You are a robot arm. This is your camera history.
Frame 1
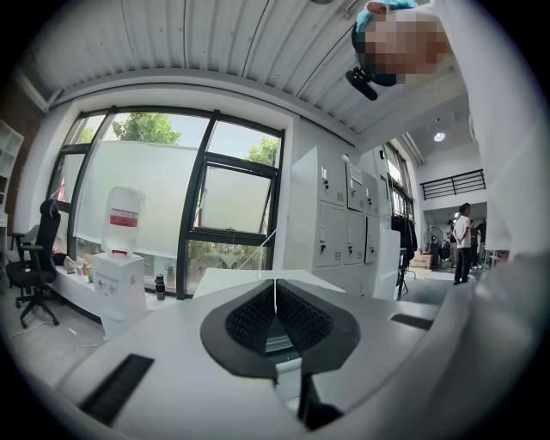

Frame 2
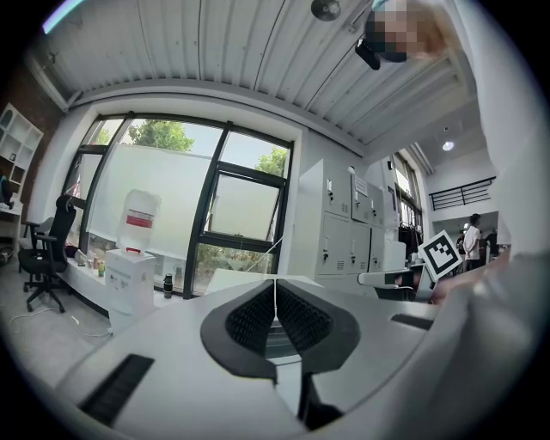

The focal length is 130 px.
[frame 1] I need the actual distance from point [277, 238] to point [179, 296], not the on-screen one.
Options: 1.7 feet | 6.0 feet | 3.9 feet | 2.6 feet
3.9 feet
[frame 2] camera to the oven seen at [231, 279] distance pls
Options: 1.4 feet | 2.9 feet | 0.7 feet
1.4 feet
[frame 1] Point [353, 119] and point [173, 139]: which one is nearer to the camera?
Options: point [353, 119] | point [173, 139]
point [173, 139]
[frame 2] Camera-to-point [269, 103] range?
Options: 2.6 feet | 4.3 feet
4.3 feet
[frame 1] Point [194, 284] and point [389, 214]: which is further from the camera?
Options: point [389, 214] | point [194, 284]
point [389, 214]
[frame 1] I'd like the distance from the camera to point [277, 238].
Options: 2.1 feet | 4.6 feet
4.6 feet
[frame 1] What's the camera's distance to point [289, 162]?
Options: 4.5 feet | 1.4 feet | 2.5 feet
4.5 feet
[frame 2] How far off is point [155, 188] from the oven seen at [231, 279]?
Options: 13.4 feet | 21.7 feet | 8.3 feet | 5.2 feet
5.2 feet
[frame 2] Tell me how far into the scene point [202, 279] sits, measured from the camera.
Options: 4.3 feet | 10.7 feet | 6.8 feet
4.3 feet
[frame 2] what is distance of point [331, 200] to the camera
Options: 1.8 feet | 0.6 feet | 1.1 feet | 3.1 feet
3.1 feet
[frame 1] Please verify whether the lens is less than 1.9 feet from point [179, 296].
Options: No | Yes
No
